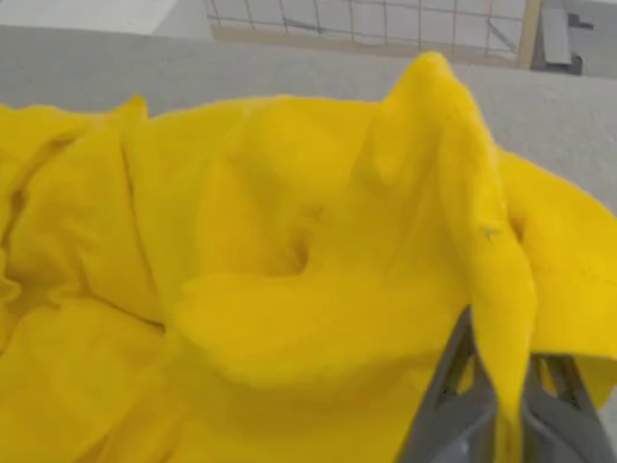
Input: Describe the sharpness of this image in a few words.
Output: Slightly soft and blurry
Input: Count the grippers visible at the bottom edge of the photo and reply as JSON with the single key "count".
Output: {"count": 1}
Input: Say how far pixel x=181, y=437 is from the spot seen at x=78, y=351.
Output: I get 52 millimeters.
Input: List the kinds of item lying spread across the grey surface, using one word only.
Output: Cloth
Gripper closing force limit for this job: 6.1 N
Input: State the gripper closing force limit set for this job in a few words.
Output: 6.1 N
